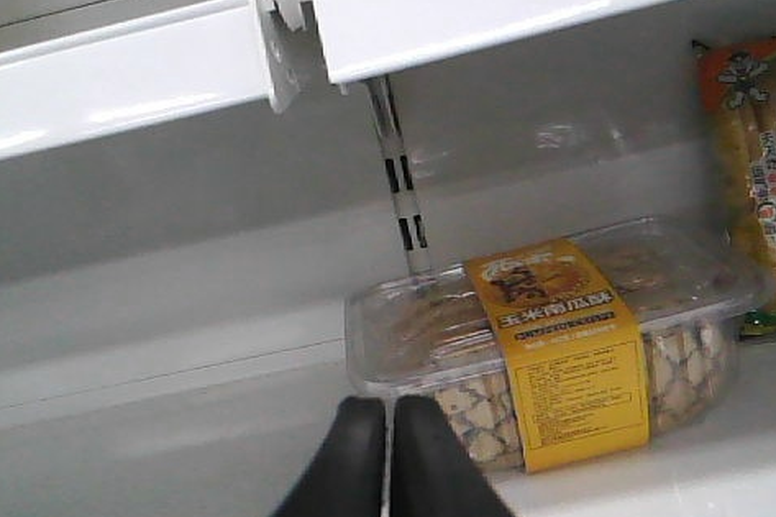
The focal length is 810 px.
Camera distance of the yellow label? 46.6cm
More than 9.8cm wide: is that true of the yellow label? No
